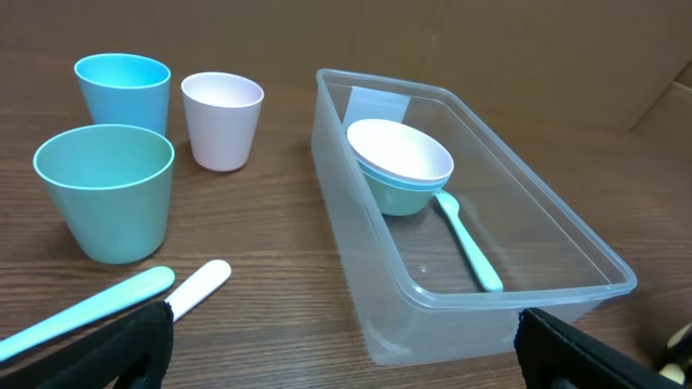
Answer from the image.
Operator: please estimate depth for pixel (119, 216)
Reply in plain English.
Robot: I'd say 0.223 m.
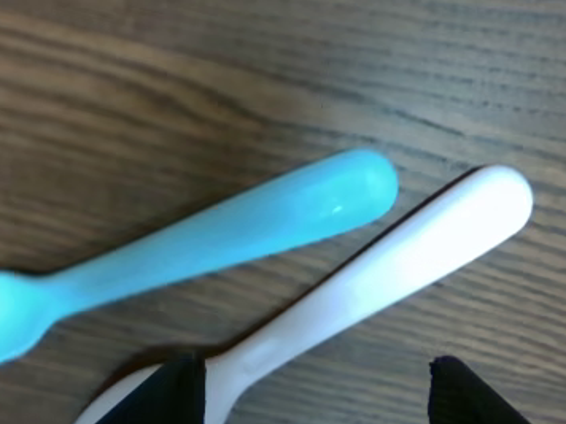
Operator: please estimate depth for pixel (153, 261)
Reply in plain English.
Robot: I'd say 0.147 m.
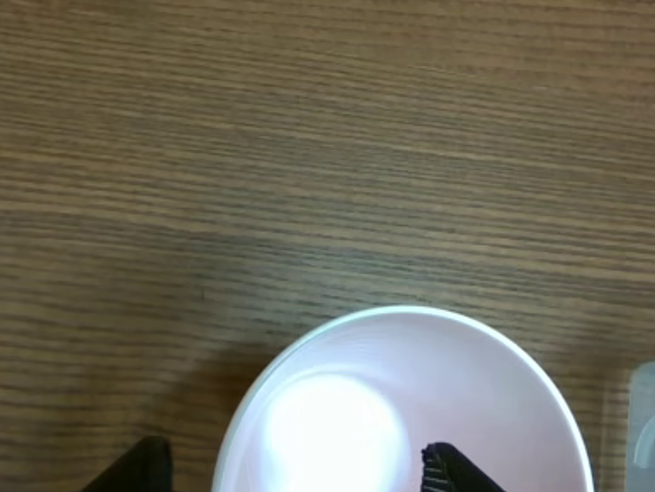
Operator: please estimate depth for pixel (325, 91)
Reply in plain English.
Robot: I'd say 0.226 m.
